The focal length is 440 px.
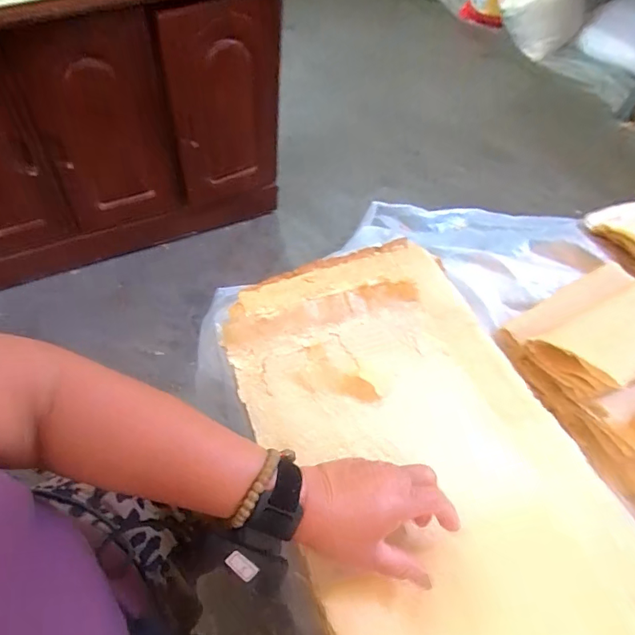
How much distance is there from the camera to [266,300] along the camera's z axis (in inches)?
22.10

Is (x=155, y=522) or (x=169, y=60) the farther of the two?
(x=169, y=60)

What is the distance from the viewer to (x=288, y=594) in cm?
44.7

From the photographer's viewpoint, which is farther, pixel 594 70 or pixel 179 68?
pixel 594 70

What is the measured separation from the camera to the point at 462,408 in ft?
1.66

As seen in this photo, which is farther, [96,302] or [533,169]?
[533,169]

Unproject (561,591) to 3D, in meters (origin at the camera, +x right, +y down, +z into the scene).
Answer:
(0.203, 0.237, 0.390)

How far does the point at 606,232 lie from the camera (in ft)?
2.71

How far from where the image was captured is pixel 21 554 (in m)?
0.22

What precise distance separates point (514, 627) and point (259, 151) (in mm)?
1284

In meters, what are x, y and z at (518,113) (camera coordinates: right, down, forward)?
(0.746, -0.765, 1.919)

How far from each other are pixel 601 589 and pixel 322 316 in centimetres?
36.6

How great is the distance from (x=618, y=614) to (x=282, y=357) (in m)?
0.38

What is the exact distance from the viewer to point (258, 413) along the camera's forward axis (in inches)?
18.72

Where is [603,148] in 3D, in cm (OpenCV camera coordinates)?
(101.4, -59.7, 185.3)

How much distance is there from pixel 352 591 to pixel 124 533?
0.781 feet

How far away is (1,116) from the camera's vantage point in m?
0.92

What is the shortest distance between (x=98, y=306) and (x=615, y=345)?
1.22 m

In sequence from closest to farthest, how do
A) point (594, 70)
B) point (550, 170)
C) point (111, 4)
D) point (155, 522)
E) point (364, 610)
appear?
point (364, 610), point (155, 522), point (111, 4), point (550, 170), point (594, 70)

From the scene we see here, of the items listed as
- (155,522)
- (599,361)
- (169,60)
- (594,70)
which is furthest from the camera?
(594,70)

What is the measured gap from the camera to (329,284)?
58.0cm

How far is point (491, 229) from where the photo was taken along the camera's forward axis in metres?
0.91

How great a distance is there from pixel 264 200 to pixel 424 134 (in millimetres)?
713
